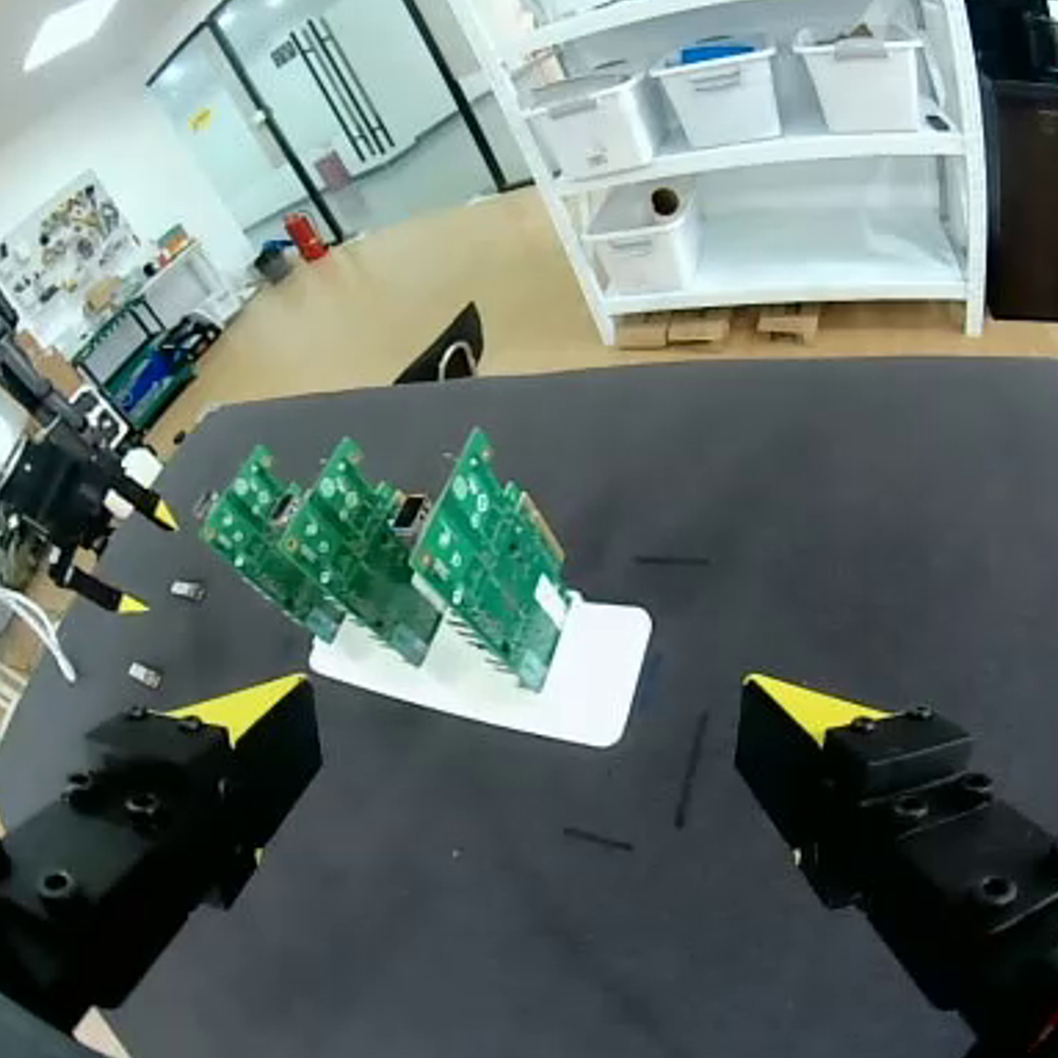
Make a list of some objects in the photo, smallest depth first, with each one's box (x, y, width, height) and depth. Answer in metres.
green circuit board: [414, 428, 152, 263]; 0.226 m
green circuit board: [282, 436, 160, 230]; 0.257 m
white plastic board holder: [309, 594, 343, 155]; 0.283 m
green circuit board: [202, 448, 143, 193]; 0.284 m
white plastic storage bin: [793, 30, 132, 103]; 0.924 m
white metal shelf: [552, 105, 415, 91]; 1.078 m
white plastic storage bin: [652, 47, 127, 102]; 1.087 m
white plastic storage bin: [525, 69, 132, 108]; 1.185 m
white plastic storage bin: [583, 182, 119, 114]; 1.438 m
white metal shelf: [605, 204, 362, 111]; 1.562 m
red fire extinguisher: [285, 213, 44, 49]; 3.958 m

